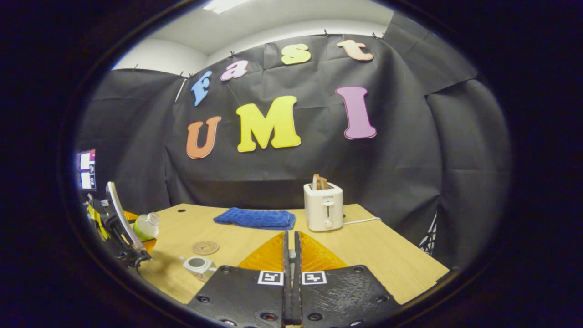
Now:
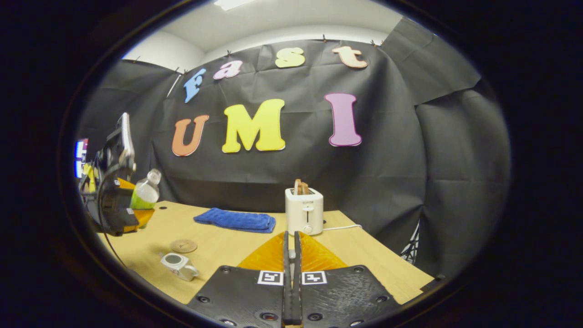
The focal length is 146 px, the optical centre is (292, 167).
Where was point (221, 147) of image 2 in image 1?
[236, 147]
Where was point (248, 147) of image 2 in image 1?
[263, 145]
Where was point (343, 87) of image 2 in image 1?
[352, 80]
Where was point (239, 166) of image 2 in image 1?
[256, 164]
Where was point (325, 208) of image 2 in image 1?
[345, 202]
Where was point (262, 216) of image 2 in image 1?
[282, 213]
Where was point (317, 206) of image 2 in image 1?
[337, 200]
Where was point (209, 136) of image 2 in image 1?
[223, 137]
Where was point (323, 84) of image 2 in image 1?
[332, 78]
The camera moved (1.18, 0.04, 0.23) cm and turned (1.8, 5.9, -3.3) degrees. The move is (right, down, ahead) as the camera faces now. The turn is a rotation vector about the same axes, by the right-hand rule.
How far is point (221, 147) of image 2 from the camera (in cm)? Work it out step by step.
Same point in image 1: (236, 147)
Lens distortion: too large to triangulate
Estimated depth ≈ 73.5 cm
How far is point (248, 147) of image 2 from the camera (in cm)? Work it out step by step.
Same point in image 1: (263, 145)
Lens distortion: small
With the camera's turn undone = (263, 145) rotated by (-1.8, -5.9, 3.3) degrees = (248, 147)
Disparity in x = 248 - 248 = 0 px, too small to triangulate
Estimated depth ≈ 72.2 cm
